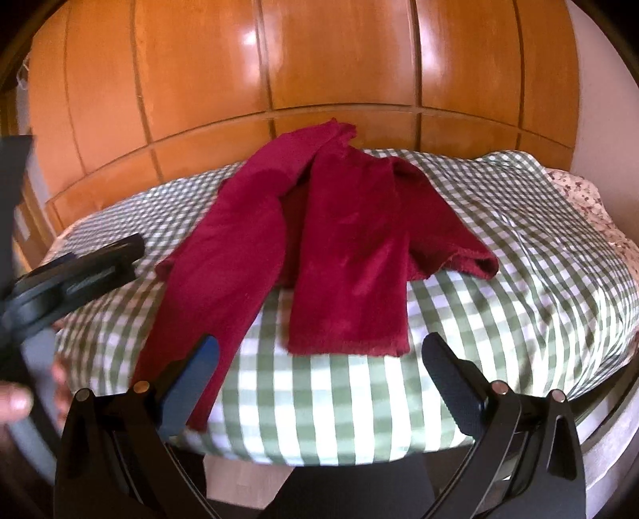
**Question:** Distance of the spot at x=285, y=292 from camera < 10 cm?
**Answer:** no

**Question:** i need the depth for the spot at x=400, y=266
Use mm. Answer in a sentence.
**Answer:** The camera sees the spot at x=400, y=266 at a depth of 228 mm.

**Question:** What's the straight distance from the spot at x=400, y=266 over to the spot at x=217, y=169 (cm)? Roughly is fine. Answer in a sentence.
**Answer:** Measured point to point, the spot at x=400, y=266 and the spot at x=217, y=169 are 64 cm apart.

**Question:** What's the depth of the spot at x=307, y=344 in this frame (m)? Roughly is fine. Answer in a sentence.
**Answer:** The spot at x=307, y=344 has a depth from the camera of 0.18 m.

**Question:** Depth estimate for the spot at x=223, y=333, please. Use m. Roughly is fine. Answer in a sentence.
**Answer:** From where the picture was taken, the spot at x=223, y=333 is about 0.19 m away.

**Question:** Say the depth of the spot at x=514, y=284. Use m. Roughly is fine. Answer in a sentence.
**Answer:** From where the picture was taken, the spot at x=514, y=284 is about 0.23 m away.

